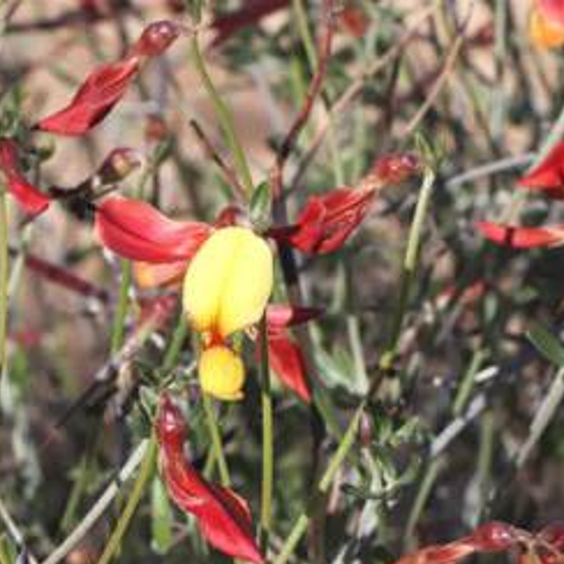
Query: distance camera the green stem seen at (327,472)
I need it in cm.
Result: 25.1
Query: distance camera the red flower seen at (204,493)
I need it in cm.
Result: 23.3
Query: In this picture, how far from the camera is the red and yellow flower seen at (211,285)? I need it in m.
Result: 0.226
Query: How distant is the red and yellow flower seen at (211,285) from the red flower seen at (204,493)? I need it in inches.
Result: 0.9
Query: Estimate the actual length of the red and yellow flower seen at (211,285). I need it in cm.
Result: 2.9
